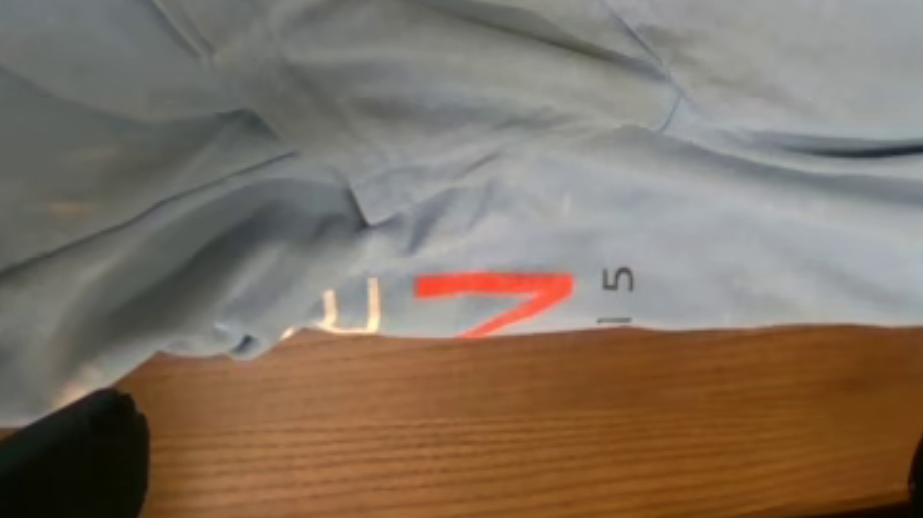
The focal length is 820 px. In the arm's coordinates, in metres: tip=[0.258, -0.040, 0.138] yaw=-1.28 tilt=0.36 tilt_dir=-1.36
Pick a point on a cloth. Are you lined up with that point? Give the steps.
Cloth: at (413, 13)
Going straight down, the gripper lands at: (349, 54)
Error right in the picture ≈ 0.018 m
Error up in the picture ≈ 0.008 m
Picture right, in the arm's axes = (cos(yaw), sin(yaw)) = (cos(-1.28), sin(-1.28)) = (0.287, -0.958)
Picture up, in the arm's axes = (-sin(yaw), cos(yaw)) = (0.958, 0.287)
Move = error right · picture right + error up · picture up = 0.018 · (0.287, -0.958) + 0.008 · (0.958, 0.287) = (0.013, -0.015) m
Goal = tip + move = (0.258, -0.040) + (0.013, -0.015) = (0.271, -0.055) m
Length of the move = √(0.013² + (-0.015)²) = 0.01985 m
Lined up (within 0.02 m)? 0.01985 < 0.02, so yes
